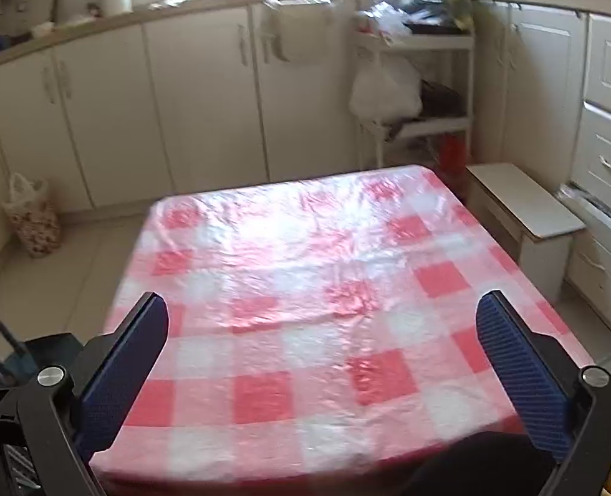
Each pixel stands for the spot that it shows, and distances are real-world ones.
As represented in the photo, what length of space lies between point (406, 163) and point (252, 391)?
112.2 cm

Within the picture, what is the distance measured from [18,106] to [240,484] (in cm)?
149.5

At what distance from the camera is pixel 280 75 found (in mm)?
1190

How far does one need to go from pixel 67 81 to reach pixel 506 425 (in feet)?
4.88

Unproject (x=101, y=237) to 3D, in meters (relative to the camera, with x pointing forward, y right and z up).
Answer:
(1.348, -0.793, 0.018)

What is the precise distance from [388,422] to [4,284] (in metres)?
1.46

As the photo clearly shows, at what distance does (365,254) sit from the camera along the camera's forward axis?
48.9cm

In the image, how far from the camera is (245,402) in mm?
326

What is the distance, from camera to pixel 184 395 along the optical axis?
0.33 metres

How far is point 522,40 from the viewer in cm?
82.4

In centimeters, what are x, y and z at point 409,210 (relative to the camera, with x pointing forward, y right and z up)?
(56.4, 15.7, 5.5)

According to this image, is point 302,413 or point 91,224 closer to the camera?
point 302,413

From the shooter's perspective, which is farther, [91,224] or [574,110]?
[91,224]

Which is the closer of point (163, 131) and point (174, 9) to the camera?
point (174, 9)

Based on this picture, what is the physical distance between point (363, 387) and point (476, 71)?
116.8 cm

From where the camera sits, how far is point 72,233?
138.4 centimetres

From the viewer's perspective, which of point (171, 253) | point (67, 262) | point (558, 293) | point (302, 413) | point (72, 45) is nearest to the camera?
point (302, 413)

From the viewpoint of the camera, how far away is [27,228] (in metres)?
1.17

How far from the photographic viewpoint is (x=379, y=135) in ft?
3.66

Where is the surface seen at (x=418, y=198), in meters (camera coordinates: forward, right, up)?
(0.585, 0.178, 0.076)

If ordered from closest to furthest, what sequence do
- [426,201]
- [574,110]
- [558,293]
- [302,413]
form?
[302,413]
[426,201]
[574,110]
[558,293]

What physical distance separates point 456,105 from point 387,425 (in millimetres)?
1150

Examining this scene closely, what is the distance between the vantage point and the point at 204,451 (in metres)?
0.28
